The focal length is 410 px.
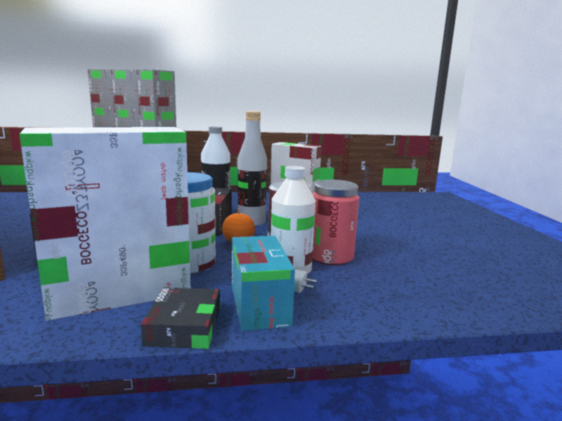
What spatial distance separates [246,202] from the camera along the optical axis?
2.771 ft

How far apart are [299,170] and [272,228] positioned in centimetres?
9.8

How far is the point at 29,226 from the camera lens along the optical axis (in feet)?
2.626

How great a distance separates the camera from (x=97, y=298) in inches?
19.90

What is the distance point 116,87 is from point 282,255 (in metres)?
0.553

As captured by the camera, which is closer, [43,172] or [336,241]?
[43,172]

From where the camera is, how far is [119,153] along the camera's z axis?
0.472 meters

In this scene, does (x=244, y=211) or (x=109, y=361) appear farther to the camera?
(x=244, y=211)

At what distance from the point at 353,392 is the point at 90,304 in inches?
45.40

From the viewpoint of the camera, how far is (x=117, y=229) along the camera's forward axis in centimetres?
49.4

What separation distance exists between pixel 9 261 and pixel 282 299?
460 millimetres

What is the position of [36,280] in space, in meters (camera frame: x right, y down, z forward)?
(-0.349, 0.100, 0.585)

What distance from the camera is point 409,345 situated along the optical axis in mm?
478

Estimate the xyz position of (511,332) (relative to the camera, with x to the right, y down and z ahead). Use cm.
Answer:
(28.0, 14.8, 49.7)

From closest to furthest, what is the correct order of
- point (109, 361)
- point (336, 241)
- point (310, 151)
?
point (109, 361)
point (336, 241)
point (310, 151)

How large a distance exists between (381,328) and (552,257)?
1.462ft

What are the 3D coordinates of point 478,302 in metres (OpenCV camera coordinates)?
(0.274, 0.127, 0.568)

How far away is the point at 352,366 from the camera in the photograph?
1.477 m

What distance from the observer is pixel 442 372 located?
5.047 feet

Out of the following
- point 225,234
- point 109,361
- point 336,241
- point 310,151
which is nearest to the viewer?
point 109,361

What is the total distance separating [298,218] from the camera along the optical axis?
0.601 meters

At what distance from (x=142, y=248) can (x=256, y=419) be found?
0.986 meters

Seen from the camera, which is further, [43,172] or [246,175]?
[246,175]
